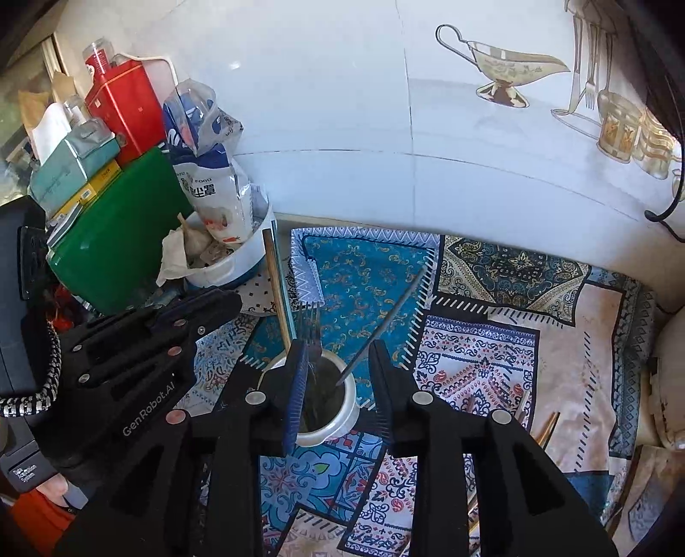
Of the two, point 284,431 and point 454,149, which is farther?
point 454,149

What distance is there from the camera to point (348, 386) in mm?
220

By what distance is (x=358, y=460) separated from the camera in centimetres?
25.2

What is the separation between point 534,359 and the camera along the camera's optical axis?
267 millimetres

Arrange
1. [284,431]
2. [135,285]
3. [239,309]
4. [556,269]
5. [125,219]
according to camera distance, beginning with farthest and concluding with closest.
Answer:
[135,285], [125,219], [556,269], [239,309], [284,431]

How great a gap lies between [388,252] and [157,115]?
0.489 meters

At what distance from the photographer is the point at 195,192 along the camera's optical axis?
0.291 metres

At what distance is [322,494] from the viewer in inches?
9.12

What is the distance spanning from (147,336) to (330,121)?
0.297 metres

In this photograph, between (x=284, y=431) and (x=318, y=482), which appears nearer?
(x=284, y=431)

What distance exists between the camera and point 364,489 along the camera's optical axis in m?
0.228

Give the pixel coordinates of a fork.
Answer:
(308, 325)

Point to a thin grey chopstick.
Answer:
(382, 326)

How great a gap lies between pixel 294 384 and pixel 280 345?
0.945ft

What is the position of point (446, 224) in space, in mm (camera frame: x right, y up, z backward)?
(155, 82, -338)

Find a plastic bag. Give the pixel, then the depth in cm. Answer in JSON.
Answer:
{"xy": [213, 180], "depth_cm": 28.7}

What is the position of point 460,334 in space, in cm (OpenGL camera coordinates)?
(16.5, -6.8, -31.5)

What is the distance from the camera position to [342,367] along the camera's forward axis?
0.764 ft

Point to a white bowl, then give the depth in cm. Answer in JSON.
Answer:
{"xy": [240, 266], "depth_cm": 35.7}

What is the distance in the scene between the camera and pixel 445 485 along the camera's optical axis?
0.139 feet

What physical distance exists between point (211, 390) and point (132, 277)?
248 mm
